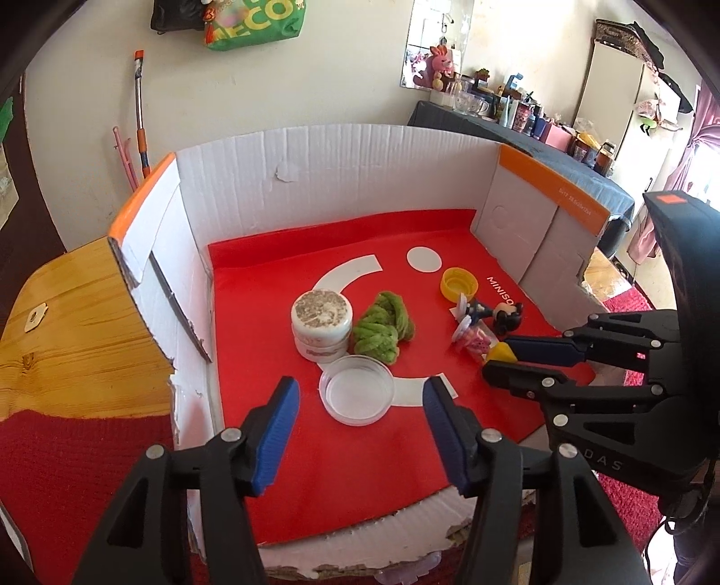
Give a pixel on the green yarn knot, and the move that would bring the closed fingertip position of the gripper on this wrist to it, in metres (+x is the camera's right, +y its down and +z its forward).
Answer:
[380, 329], offset (0.012, -0.025, 0.025)

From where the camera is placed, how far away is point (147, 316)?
86 mm

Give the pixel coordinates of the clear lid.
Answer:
(357, 389)

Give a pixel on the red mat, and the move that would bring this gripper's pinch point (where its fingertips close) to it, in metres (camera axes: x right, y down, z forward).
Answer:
(270, 288), offset (-0.067, -0.052, 0.069)

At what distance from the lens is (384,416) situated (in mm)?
145

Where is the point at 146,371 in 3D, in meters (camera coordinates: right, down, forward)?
(-0.152, 0.042, 0.149)

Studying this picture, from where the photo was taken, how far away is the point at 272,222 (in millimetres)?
198

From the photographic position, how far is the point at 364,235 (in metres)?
0.24

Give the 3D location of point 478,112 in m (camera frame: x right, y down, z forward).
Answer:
(0.514, -0.874, 0.890)

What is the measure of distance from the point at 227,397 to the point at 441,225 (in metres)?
0.24

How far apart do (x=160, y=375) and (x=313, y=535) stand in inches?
5.59

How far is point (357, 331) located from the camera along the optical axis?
0.509 ft

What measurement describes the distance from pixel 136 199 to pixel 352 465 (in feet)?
0.52

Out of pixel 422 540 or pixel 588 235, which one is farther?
pixel 588 235

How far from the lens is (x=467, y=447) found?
0.224 feet

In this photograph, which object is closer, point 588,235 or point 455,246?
point 588,235

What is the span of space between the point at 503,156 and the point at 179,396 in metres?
0.30

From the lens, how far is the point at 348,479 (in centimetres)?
11.9

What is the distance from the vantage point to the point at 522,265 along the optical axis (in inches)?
8.84

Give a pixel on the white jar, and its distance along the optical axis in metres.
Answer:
(321, 325), 0.145 metres

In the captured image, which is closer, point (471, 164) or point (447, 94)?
point (471, 164)
